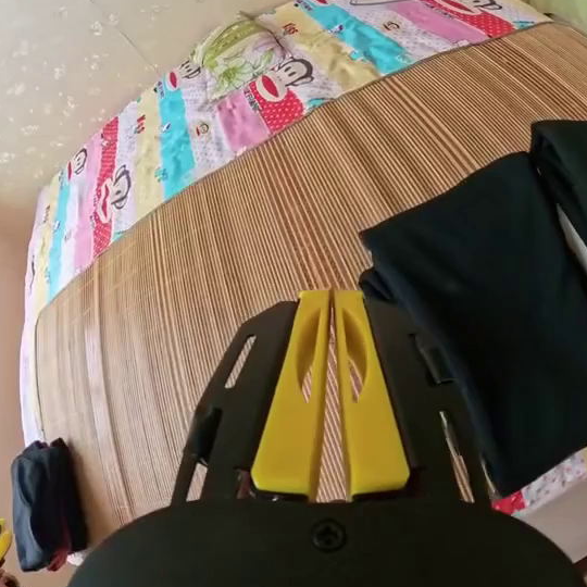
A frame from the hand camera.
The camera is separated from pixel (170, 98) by 107.6 cm.
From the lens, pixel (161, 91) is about 113.0 cm away.
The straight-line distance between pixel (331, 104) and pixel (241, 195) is 33.2 cm.
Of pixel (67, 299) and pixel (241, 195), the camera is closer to pixel (241, 195).
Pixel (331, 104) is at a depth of 69.7 cm.
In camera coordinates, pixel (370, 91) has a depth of 65.8 cm.
